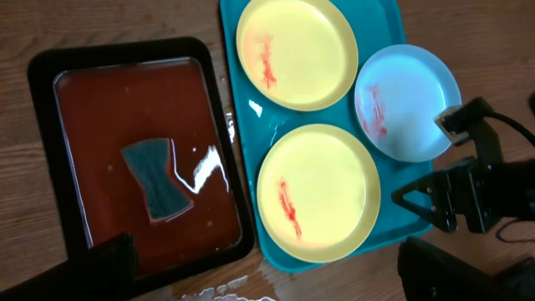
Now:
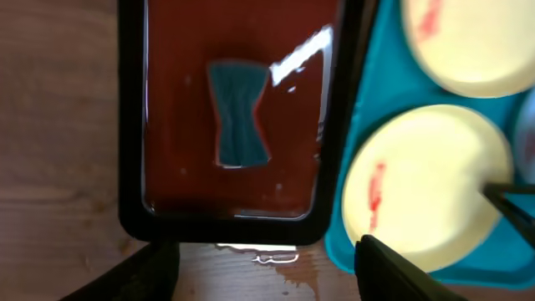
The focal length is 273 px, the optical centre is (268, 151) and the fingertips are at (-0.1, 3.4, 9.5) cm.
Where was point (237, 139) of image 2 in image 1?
[159, 195]
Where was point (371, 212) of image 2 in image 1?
[292, 222]
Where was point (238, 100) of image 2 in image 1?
[151, 167]
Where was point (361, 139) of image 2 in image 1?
[257, 168]
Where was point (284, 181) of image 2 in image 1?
[212, 217]
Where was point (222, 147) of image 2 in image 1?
[151, 206]
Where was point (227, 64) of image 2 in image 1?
[135, 145]
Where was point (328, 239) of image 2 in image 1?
[265, 252]
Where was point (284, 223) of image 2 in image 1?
[225, 251]
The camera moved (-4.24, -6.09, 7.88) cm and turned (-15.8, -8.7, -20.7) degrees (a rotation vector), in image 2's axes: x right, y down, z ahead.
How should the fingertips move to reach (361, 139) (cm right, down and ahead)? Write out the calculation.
Same point in image 1: (257, 168)
Lens distortion: small
With the camera's turn undone = (257, 168) rotated by (15.8, 8.7, 20.7) degrees = (307, 96)
Disparity in x = 307 - 361 = -54 px
Pixels from centre = 307 - 268 = 39 px
Depth = (focal length * move right - pixels from centre * move ahead) / disparity = (273 * (-4.24) - 39 * 7.88) / (-54) = (-1157.52 - 307.32) / (-54) = -1464.84 / (-54) = 27.1 cm
Right of the camera = (x - centre x) * depth / focal length = (361 - 268) * 27.1 / 273 = 9.2 cm
Down from the camera = (y - centre y) * depth / focal length = (139 - 151) * 27.1 / 273 = -1.2 cm
From the fingertips = (right, down, depth) - fingertips = (9.2, -1.2, 27.1) - (-0.1, 3.4, 9.5) = (9.3, -4.6, 17.6) cm
If I closed now, would that point be between the fingertips? no
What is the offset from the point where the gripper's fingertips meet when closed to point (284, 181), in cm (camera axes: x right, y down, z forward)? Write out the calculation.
Same point in image 1: (212, 217)
Lens distortion: small
With the camera's turn undone = (212, 217) rotated by (15.8, 8.7, 20.7) degrees = (249, 126)
Disparity in y = 126 - 181 = -55 px
Pixels from centre = 126 - 151 = -25 px
Depth = (focal length * move down - pixels from centre * move ahead) / disparity = (273 * (-6.09) - (-25) * 7.88) / (-55) = (-1662.57 - (-197)) / (-55) = -1465.57 / (-55) = 26.6 cm
Right of the camera = (x - centre x) * depth / focal length = (284 - 268) * 26.6 / 273 = 1.6 cm
Down from the camera = (y - centre y) * depth / focal length = (181 - 151) * 26.6 / 273 = 2.9 cm
From the fingertips = (right, down, depth) - fingertips = (1.6, 2.9, 26.6) - (-0.1, 3.4, 9.5) = (1.7, -0.5, 17.1) cm
If I closed now, would that point be between the fingertips? no
